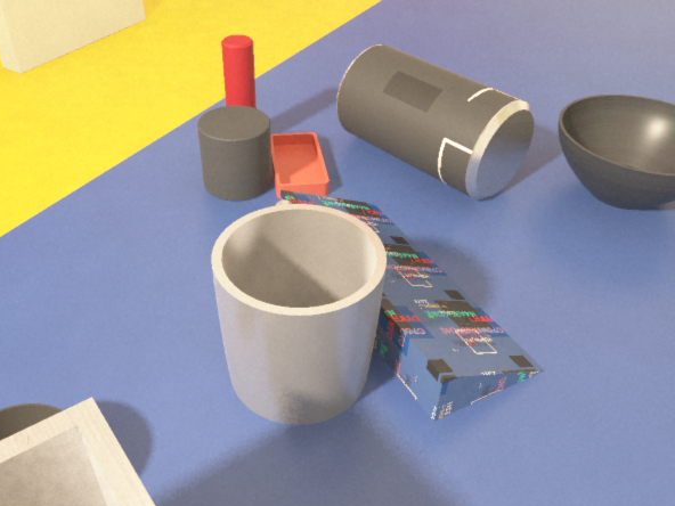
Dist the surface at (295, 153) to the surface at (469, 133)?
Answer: approximately 5.1in
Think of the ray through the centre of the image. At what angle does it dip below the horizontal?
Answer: approximately 39 deg
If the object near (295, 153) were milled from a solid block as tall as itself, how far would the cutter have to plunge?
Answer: approximately 0.3in
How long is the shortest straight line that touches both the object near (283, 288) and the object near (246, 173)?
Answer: approximately 3.2in
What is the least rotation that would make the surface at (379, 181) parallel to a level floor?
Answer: approximately 0 deg
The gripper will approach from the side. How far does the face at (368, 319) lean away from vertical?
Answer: approximately 2 deg
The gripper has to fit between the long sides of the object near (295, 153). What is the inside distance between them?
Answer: approximately 1.2in
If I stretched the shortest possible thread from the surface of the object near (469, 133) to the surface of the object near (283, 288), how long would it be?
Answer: approximately 4.8in
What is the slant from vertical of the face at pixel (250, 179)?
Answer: approximately 0 deg
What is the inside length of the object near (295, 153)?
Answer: approximately 2.5in
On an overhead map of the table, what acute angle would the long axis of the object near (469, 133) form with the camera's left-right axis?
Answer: approximately 46 deg
